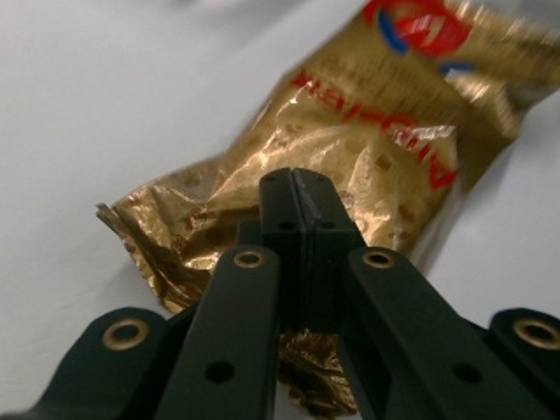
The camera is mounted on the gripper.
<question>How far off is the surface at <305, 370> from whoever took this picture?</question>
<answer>around 9 centimetres</answer>
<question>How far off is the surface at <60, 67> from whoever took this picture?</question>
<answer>around 19 centimetres</answer>
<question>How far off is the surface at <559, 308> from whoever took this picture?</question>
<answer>around 14 centimetres</answer>
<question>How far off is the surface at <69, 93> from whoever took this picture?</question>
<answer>around 18 centimetres</answer>
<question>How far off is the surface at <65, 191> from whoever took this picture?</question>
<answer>around 15 centimetres</answer>
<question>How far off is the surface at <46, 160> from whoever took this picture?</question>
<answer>around 16 centimetres</answer>
